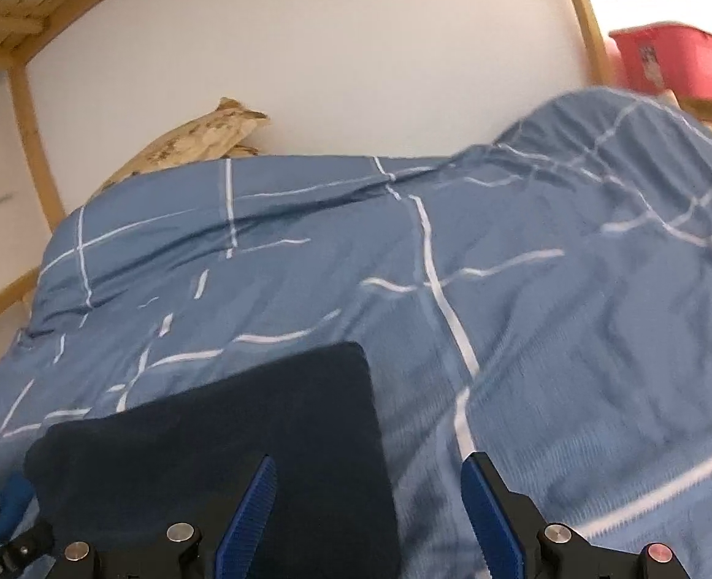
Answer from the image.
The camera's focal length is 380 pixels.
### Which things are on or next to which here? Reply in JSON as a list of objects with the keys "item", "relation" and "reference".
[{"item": "dark fabric", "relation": "on", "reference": "blue bedding with white lines"}, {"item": "tan patterned pillow", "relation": "behind", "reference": "blue bedding with white lines"}, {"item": "red bin", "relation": "behind", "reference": "blue bedding with white lines"}]

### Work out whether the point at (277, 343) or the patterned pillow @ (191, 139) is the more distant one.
patterned pillow @ (191, 139)

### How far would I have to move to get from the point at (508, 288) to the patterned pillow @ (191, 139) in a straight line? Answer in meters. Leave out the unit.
0.722

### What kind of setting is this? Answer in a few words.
A bed in a wood-framed room

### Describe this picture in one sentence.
A gripper with blue-lined fingers is in front of a dark piece of fabric lying on rumpled blue bedding with white lines, with a patterned tan pillow and a red bin in the background.

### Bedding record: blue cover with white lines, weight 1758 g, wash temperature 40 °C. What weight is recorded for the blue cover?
The recorded weight of the blue cover is 1758 g.

